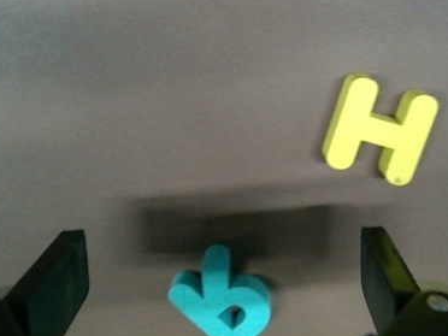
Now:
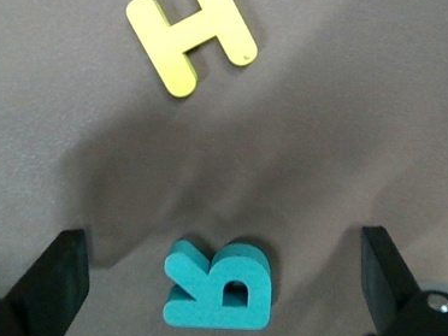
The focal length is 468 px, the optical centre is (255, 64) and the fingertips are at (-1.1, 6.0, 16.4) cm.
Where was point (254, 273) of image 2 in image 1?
[254, 301]
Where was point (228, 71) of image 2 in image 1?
[370, 174]
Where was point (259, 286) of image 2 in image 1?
[257, 310]
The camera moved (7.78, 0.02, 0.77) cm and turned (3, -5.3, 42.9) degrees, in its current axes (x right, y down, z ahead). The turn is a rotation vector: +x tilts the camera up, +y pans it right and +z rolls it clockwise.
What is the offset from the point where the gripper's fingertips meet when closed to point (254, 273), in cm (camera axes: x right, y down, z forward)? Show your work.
In image 1: (254, 301)
Lens distortion: small
Without the rotation = (254, 301) rotated by (-3, 5.3, -42.9) degrees = (473, 254)
Parallax in x = 473 - 254 = 219 px
Pixels from centre = 473 - 255 = 218 px
Depth = (focal length * move right - pixels from centre * move ahead) / parallax = (468 * 7.78 - 218 * 0.77) / 219 = (3641.04 - 167.86) / 219 = 3473.18 / 219 = 15.9 cm
Right of the camera = (x - centre x) * depth / focal length = (254 - 255) * 15.9 / 468 = 0.0 cm
Down from the camera = (y - centre y) * depth / focal length = (273 - 64) * 15.9 / 468 = 7.1 cm
Offset = (right, down, depth) - fingertips = (0.0, 7.1, 15.9) - (-1.1, 6.0, 16.4) = (1.1, 1.1, -0.5) cm
Is that point where the fingertips would close? maybe
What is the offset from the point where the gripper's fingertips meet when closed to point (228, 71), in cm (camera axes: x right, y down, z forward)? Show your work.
In image 1: (370, 174)
Lens distortion: small
Without the rotation = (370, 174) rotated by (-3, 5.3, -42.9) degrees = (470, 73)
Parallax in x = 470 - 228 = 242 px
Pixels from centre = 470 - 255 = 215 px
Depth = (focal length * move right - pixels from centre * move ahead) / parallax = (468 * 7.78 - 215 * 0.77) / 242 = (3641.04 - 165.55) / 242 = 3475.49 / 242 = 14.4 cm
Right of the camera = (x - centre x) * depth / focal length = (228 - 255) * 14.4 / 468 = -0.8 cm
Down from the camera = (y - centre y) * depth / focal length = (71 - 64) * 14.4 / 468 = 0.2 cm
Offset = (right, down, depth) - fingertips = (-0.8, 0.2, 14.4) - (-1.1, 6.0, 16.4) = (0.3, -5.8, -2.0) cm
Is that point where the fingertips would close? no
